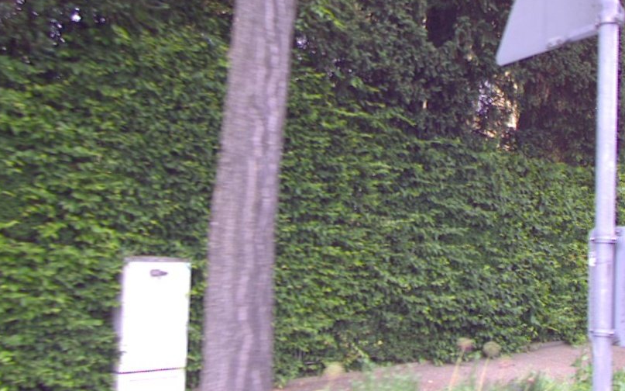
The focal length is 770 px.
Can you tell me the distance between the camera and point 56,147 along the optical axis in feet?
17.8

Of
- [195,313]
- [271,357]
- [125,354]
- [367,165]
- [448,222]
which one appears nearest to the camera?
[125,354]

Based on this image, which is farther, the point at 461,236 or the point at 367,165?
the point at 461,236

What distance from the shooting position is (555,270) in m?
9.53

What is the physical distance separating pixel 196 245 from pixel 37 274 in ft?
4.43

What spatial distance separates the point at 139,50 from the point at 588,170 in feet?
20.8

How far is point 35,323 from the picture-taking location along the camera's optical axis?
5428 millimetres

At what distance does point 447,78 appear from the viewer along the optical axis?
7788 millimetres

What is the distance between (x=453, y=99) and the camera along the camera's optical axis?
793 centimetres

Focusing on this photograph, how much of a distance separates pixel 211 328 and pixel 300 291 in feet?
3.20

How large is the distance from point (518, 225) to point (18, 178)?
18.9ft

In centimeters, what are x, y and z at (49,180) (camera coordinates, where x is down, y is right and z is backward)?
(-10, -184, -541)

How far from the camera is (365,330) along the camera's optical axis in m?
7.64

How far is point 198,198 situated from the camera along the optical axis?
6244 mm

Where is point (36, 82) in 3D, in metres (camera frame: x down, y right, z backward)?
(-0.75, -1.92, -5.41)

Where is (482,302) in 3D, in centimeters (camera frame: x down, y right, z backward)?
(113, 187, -840)

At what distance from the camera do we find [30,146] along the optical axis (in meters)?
5.37

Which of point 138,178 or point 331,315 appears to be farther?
point 331,315

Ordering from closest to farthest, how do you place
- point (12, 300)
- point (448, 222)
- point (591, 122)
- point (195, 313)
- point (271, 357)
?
point (12, 300)
point (195, 313)
point (271, 357)
point (448, 222)
point (591, 122)

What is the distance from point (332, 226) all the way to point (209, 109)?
5.14 feet

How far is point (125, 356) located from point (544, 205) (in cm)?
554

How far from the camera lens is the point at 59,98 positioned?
5.54 meters
